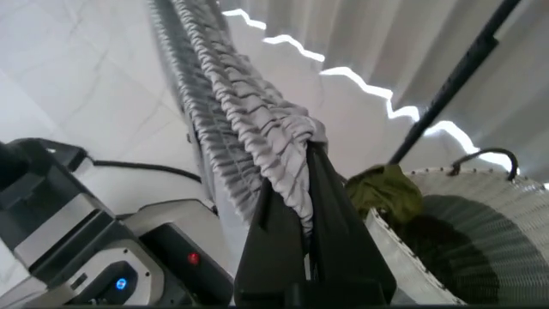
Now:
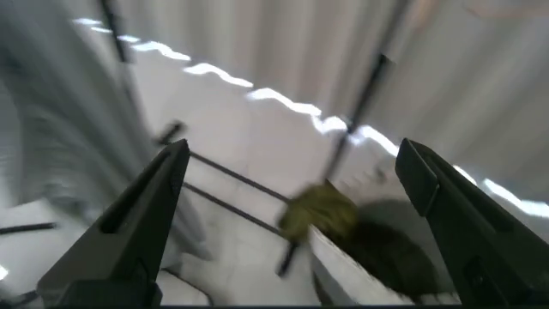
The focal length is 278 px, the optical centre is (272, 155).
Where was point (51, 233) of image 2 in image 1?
[135, 170]
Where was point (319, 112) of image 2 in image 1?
[394, 96]
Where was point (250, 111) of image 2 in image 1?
[321, 86]
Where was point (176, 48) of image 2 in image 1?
[254, 16]
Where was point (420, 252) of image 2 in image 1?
[483, 260]
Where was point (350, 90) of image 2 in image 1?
[434, 76]
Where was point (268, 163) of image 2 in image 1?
[332, 141]
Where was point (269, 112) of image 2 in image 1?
[341, 89]
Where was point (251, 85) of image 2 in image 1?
[324, 59]
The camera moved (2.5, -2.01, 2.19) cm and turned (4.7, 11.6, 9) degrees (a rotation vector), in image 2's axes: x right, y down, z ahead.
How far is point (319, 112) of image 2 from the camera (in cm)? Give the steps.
Same point in image 1: (394, 96)
Lens distortion: small
Corrected for the turn = (394, 96) rotated by (-4.7, -11.6, -9) degrees = (322, 110)
Shift in x = 322 − 319 = 3 px, too small to triangulate
Estimated depth ≈ 146.7 cm
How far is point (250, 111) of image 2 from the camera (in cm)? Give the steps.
Same point in image 1: (321, 86)
Lens distortion: small
Corrected for the turn = (321, 86) rotated by (-4.7, -11.6, -9) degrees = (255, 108)
Shift in x = 255 − 250 = 5 px, too small to triangulate
Estimated depth ≈ 147.3 cm
